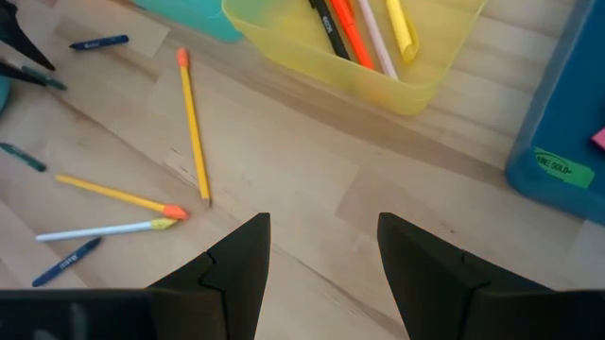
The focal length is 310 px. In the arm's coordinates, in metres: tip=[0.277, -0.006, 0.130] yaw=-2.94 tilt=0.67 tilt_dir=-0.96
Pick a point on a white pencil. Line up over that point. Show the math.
White pencil: at (104, 229)
Where the gripper would land: (368, 236)
Offset right in the image ≈ -0.258 m
Offset up in the image ≈ 0.008 m
Image right, in the arm's axes = (cos(yaw), sin(yaw)) = (cos(-2.94), sin(-2.94)) = (-0.980, -0.200)
Image up, in the arm's axes = (-sin(yaw), cos(yaw)) = (0.200, -0.980)
Move = offset right · image right + offset up · image up = -0.258 · (-0.980, -0.200) + 0.008 · (0.200, -0.980) = (0.254, 0.044) m
New position = tip + move = (0.277, -0.006) + (0.254, 0.044) = (0.531, 0.038) m
Distance to move = √(0.254² + 0.044²) = 0.258 m
Lined up before the move (within 0.02 m)? 0.258 ≥ 0.02, so no
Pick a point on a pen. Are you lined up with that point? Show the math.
Pen: at (330, 22)
Where the gripper would land: (368, 236)
Offset right in the image ≈ -0.024 m
Offset up in the image ≈ 0.194 m
Image right, in the arm's axes = (cos(yaw), sin(yaw)) = (cos(-2.94), sin(-2.94)) = (-0.980, -0.200)
Image up, in the arm's axes = (-sin(yaw), cos(yaw)) = (0.200, -0.980)
Move = offset right · image right + offset up · image up = -0.024 · (-0.980, -0.200) + 0.194 · (0.200, -0.980) = (0.062, -0.185) m
New position = tip + move = (0.277, -0.006) + (0.062, -0.185) = (0.339, -0.191) m
Distance to move = √(0.062² + (-0.185)²) = 0.195 m
Lined up (within 0.02 m)? 0.195 ≥ 0.02, so no
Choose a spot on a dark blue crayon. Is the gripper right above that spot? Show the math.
Dark blue crayon: at (64, 262)
Where the gripper would land: (368, 236)
Offset right in the image ≈ -0.303 m
Offset up in the image ≈ -0.024 m
Image right, in the arm's axes = (cos(yaw), sin(yaw)) = (cos(-2.94), sin(-2.94)) = (-0.980, -0.200)
Image up, in the arm's axes = (-sin(yaw), cos(yaw)) = (0.200, -0.980)
Move = offset right · image right + offset up · image up = -0.303 · (-0.980, -0.200) + (-0.024) · (0.200, -0.980) = (0.292, 0.084) m
New position = tip + move = (0.277, -0.006) + (0.292, 0.084) = (0.569, 0.078) m
Distance to move = √(0.292² + 0.084²) = 0.304 m
Lined up (within 0.02 m)? 0.304 ≥ 0.02, so no
